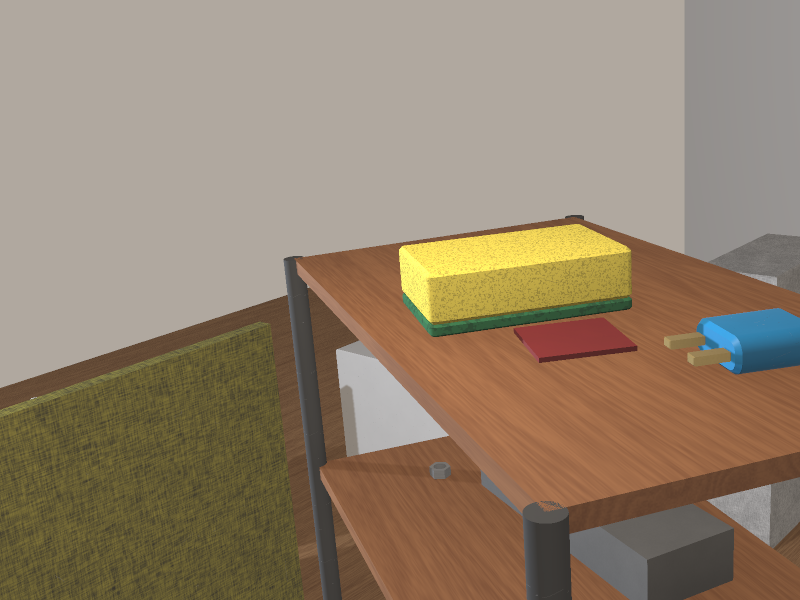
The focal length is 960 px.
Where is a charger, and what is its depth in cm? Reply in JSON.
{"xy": [744, 341], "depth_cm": 38.6}
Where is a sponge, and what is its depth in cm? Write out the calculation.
Pixel: (514, 279)
Opposite edges: (403, 293), (630, 264)
Size in pixels = √((630 − 403)² + (293 − 264)²) = 229 px
Physical size ≈ 11.9 cm
Depth = focal length × physical size / size in pixels = 960 × 11.9 / 229 = 49.9 cm
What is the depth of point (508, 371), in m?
0.417
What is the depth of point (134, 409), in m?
1.015
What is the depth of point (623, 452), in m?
0.333
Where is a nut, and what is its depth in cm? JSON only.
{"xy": [440, 470], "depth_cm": 65.9}
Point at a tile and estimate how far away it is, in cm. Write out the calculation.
Pixel: (573, 340)
Opposite edges: (524, 345), (622, 334)
Size in pixels = √((622 − 524)² + (345 − 334)²) = 99 px
Physical size ≈ 4.7 cm
Depth = focal length × physical size / size in pixels = 960 × 4.7 / 99 = 45.6 cm
